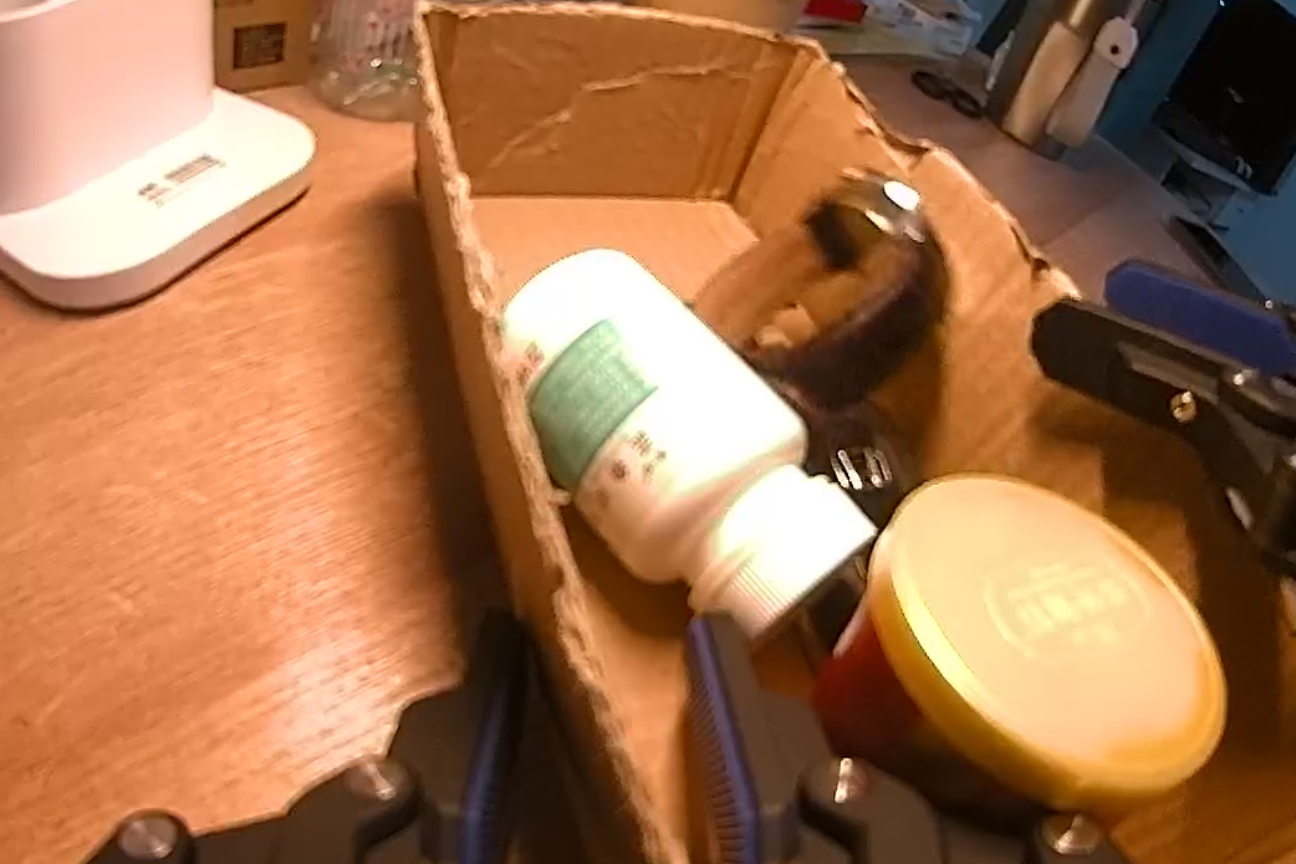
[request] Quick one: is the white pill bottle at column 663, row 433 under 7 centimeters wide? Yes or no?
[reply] Yes.
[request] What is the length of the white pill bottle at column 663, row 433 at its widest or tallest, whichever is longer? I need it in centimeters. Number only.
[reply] 7.6
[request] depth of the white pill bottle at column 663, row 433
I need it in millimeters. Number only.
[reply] 127
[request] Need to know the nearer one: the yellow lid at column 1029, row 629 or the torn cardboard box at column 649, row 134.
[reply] yellow lid
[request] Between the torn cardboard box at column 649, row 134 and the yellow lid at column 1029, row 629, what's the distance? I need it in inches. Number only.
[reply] 7.6
